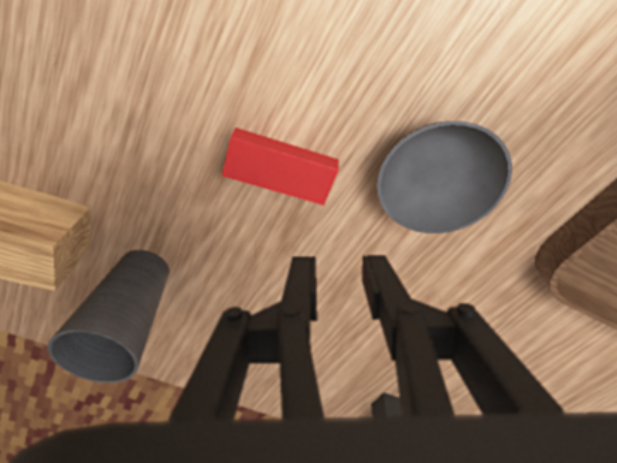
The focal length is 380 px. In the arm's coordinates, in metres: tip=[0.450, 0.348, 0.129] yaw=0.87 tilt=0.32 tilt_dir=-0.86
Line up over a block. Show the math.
Block: at (279, 166)
Going straight down, the gripper lands at: (334, 95)
Offset right in the image ~ -0.045 m
Offset up in the image ~ -0.054 m
Image right, in the arm's axes = (cos(yaw), sin(yaw)) = (cos(0.87), sin(0.87)) = (0.645, 0.764)
Image up, in the arm's axes = (-sin(yaw), cos(yaw)) = (-0.764, 0.645)
Move = offset right * image right + offset up * image up = -0.045 * (0.645, 0.764) + (-0.054) * (-0.764, 0.645) = (0.012, -0.069) m
Target = tip + move = (0.450, 0.348) + (0.012, -0.069) = (0.462, 0.279) m
Length of the move = sqrt(0.012**2 + (-0.069)**2) = 0.070 m
Lined up before the move (within 0.02 m)? 0.070 >= 0.02, so no
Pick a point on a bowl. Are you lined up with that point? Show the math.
Bowl: at (445, 177)
Going straight down, the gripper lands at: (334, 95)
Offset right in the image ~ 0.100 m
Offset up in the image ~ -0.073 m
Image right, in the arm's axes = (cos(yaw), sin(yaw)) = (cos(0.87), sin(0.87)) = (0.645, 0.764)
Image up, in the arm's axes = (-sin(yaw), cos(yaw)) = (-0.764, 0.645)
Move = offset right * image right + offset up * image up = 0.100 * (0.645, 0.764) + (-0.073) * (-0.764, 0.645) = (0.120, 0.029) m
Target = tip + move = (0.450, 0.348) + (0.120, 0.029) = (0.570, 0.377) m
Length of the move = sqrt(0.120**2 + 0.029**2) = 0.123 m
Lined up (within 0.02 m)? 0.123 >= 0.02, so no
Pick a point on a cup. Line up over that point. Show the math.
Cup: at (115, 319)
Going straight down, the gripper lands at: (334, 95)
Offset right in the image ~ -0.181 m
Offset up in the image ~ -0.163 m
Image right, in the arm's axes = (cos(yaw), sin(yaw)) = (cos(0.87), sin(0.87)) = (0.645, 0.764)
Image up, in the arm's axes = (-sin(yaw), cos(yaw)) = (-0.764, 0.645)
Move = offset right * image right + offset up * image up = -0.181 * (0.645, 0.764) + (-0.163) * (-0.764, 0.645) = (0.008, -0.243) m
Target = tip + move = (0.450, 0.348) + (0.008, -0.243) = (0.458, 0.105) m
Length of the move = sqrt(0.008**2 + (-0.243)**2) = 0.243 m
Lined up before the move (within 0.02 m)? 0.243 >= 0.02, so no
